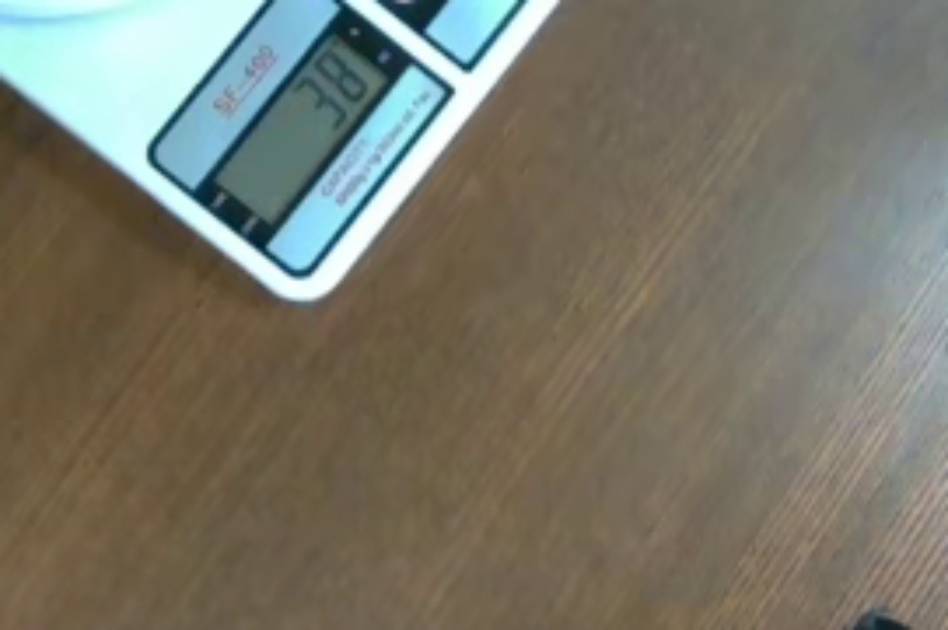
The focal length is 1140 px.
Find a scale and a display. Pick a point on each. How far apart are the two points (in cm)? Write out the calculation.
Scale: pixel (257, 5), depth ≈ 31.1 cm
Display: pixel (334, 89), depth ≈ 31.2 cm
Gap in the image plane ≈ 3.1 cm
Depth gap = 31.2 − 31.1 = 0.1 cm
Straight-line distance = √(gap in the image plane² + depth gap²) = √(3.1² + 0.1²) = 3.1 cm
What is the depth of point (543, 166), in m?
0.326
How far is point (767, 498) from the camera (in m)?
0.313
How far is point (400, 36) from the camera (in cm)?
31.3
